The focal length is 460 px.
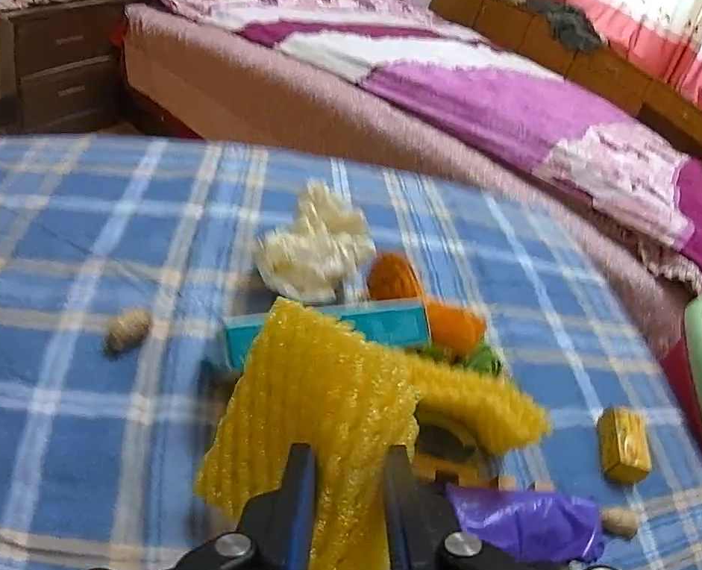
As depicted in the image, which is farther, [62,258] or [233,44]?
[233,44]

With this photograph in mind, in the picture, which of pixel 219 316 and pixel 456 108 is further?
pixel 456 108

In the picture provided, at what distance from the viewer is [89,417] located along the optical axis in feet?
0.542

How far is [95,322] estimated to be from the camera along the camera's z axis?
0.662 ft

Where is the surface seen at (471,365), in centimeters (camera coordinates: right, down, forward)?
(6.3, 4.1, 22.9)

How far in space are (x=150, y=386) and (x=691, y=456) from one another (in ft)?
1.135

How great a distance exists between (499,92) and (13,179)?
3.874 feet

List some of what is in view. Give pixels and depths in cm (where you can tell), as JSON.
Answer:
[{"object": "orange peel", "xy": [453, 321], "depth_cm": 20.5}, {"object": "crumpled white tissue", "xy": [312, 251], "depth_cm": 23.3}, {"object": "teal box", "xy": [392, 324], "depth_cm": 19.0}, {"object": "purple wrapper", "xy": [524, 519], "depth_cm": 16.0}, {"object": "yellow foam net", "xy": [323, 400]}]

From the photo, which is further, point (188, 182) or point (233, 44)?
point (233, 44)

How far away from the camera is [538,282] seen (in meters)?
0.342

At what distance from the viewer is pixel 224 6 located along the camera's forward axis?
4.100 ft

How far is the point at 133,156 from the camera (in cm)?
32.3

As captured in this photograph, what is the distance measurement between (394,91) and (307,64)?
0.773 feet

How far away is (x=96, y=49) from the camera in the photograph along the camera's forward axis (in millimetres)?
1244

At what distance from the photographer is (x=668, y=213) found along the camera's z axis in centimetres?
67.0

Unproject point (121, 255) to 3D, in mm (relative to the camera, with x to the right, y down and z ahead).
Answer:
(-131, -20, 241)

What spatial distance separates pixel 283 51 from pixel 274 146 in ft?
0.838

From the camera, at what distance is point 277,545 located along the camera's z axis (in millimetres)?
72
